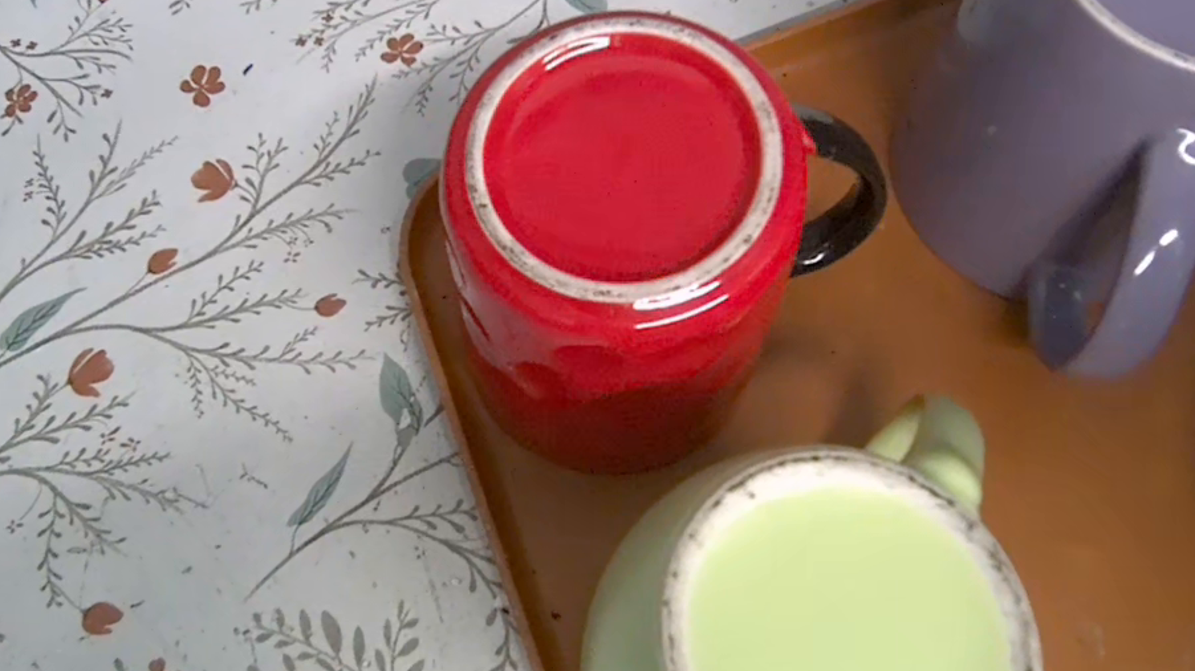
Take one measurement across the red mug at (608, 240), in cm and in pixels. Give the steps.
Real span ≈ 7.7 cm
Opposite edges: (442, 216), (795, 267)
Span in the image = √((795 − 442)² + (267 − 216)²) = 357 px
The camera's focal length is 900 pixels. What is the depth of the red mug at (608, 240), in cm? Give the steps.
Distance from the camera = focal length × real span / span in the image = 900 × 7.7 / 357 = 19.4 cm
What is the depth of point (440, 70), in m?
0.321
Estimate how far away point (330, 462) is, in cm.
27.1
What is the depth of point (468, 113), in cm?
20.6
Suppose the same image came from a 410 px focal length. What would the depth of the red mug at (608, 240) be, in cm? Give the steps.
Distance from the camera = focal length × real span / span in the image = 410 × 7.7 / 357 = 8.8 cm
